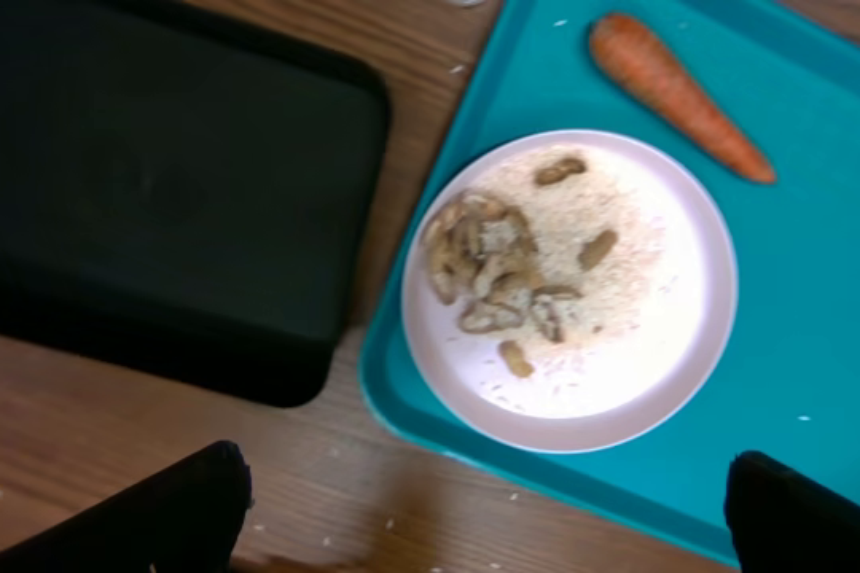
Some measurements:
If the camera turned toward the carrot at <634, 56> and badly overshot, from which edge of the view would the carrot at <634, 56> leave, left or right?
left
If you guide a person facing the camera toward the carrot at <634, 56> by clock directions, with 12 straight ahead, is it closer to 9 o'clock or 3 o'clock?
9 o'clock
